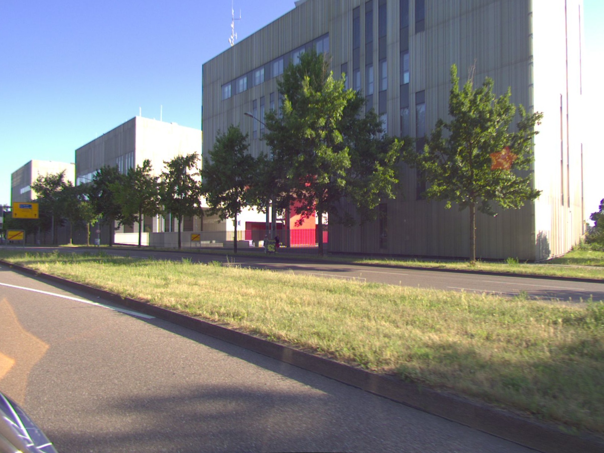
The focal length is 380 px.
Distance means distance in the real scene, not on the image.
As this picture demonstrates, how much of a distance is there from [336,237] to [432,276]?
1779 cm

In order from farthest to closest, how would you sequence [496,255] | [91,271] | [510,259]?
[496,255] → [510,259] → [91,271]

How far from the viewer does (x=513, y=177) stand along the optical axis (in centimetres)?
1622

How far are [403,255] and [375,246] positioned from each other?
2.55 m

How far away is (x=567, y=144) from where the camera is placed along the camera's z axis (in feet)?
95.9

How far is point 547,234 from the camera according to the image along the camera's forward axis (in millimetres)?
23864

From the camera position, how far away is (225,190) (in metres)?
29.1

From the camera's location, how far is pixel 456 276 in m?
15.2

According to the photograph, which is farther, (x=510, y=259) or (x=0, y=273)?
(x=510, y=259)

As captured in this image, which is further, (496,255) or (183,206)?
(183,206)

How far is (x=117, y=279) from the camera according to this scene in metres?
10.9

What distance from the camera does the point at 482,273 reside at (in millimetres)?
16117

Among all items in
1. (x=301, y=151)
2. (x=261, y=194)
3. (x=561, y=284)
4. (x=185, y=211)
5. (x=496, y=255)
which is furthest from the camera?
(x=185, y=211)

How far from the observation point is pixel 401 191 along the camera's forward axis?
2442 cm

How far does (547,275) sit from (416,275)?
5.01 m

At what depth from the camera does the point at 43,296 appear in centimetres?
933

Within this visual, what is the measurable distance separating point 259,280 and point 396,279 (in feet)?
18.8

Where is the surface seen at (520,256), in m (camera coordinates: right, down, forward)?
(13.18, 1.77, 22.38)

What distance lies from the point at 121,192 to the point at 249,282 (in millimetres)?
40702

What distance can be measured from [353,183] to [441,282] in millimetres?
10481

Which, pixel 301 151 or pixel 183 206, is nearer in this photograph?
pixel 301 151

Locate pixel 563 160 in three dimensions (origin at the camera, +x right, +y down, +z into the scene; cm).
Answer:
(1966, -484, 2775)

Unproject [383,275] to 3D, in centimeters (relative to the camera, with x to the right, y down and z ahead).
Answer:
(337, 196, 1545)
